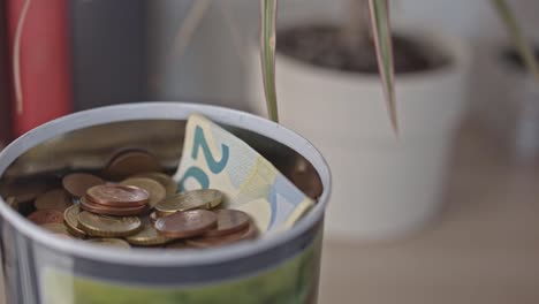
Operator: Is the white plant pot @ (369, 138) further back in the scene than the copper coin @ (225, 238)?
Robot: Yes.
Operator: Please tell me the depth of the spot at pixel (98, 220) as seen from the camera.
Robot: 40.8 cm.
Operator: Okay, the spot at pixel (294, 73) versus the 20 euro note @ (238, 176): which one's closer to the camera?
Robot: The 20 euro note @ (238, 176).
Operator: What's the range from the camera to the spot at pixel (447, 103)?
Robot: 69.7 cm.
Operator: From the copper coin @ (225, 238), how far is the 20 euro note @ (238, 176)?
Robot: 3.7 cm.
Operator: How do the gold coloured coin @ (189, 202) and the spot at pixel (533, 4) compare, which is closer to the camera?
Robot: The gold coloured coin @ (189, 202).
